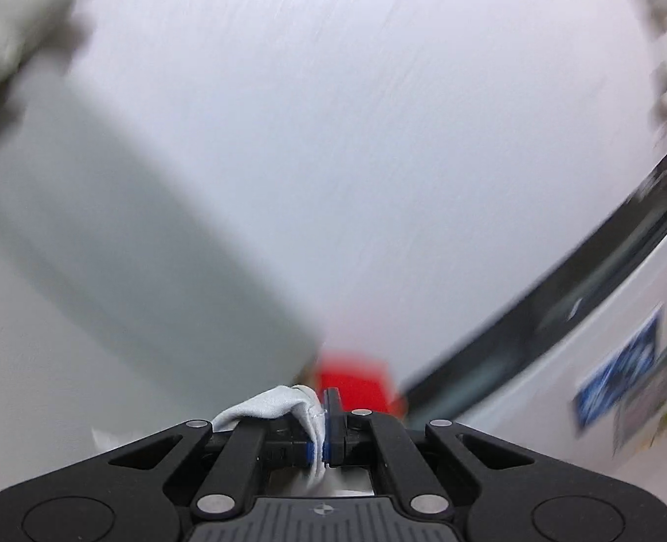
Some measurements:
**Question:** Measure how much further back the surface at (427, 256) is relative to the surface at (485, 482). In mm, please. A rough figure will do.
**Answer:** 863 mm.

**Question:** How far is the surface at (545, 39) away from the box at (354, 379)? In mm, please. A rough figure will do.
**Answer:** 1076 mm.

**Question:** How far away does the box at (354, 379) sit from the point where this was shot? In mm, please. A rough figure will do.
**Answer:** 866 mm.

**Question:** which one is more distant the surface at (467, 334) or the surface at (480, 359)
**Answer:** The surface at (480, 359).

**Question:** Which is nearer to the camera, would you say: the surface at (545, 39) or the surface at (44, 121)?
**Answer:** The surface at (44, 121).

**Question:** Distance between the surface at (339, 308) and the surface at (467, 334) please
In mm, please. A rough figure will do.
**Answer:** 427 mm.

